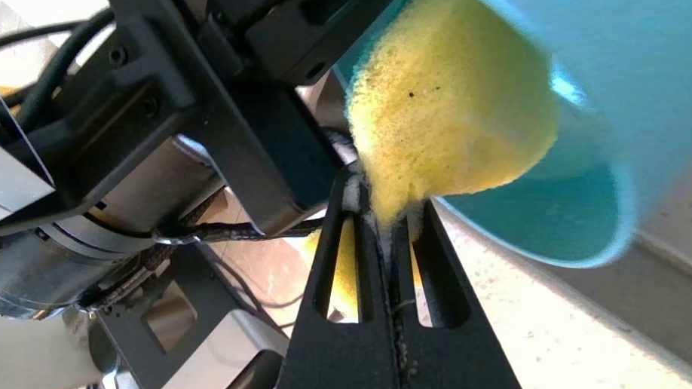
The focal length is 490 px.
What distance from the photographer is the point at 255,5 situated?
0.438 feet

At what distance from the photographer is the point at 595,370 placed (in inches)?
12.00

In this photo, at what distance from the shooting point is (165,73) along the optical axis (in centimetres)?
13.3

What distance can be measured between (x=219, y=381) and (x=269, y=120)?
40.7 cm

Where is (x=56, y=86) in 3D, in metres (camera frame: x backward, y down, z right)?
(-0.146, -0.034, -0.090)

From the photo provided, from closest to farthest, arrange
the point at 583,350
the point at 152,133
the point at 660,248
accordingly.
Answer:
1. the point at 152,133
2. the point at 583,350
3. the point at 660,248

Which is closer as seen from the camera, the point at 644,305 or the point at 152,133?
the point at 152,133

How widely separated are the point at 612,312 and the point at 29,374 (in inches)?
79.10

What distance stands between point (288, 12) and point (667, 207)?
17.42 inches

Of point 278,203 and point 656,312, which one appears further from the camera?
point 656,312

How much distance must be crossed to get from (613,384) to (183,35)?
0.312m

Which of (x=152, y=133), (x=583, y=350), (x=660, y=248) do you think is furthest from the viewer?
(x=660, y=248)

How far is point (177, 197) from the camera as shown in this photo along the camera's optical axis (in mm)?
174

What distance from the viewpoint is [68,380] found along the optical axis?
70.63 inches

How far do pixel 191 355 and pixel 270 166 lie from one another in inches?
16.90

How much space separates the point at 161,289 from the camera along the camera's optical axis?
0.544 metres

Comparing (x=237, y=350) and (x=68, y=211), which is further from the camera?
(x=237, y=350)

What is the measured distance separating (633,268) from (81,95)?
447 mm

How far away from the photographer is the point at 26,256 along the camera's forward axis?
17.9 centimetres

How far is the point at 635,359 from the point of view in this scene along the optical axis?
0.959ft

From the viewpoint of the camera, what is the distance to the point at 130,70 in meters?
0.132

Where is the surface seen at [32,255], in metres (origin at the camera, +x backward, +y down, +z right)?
(-0.179, 0.023, -0.120)

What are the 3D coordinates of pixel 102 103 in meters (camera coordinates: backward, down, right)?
(-0.134, -0.026, -0.069)
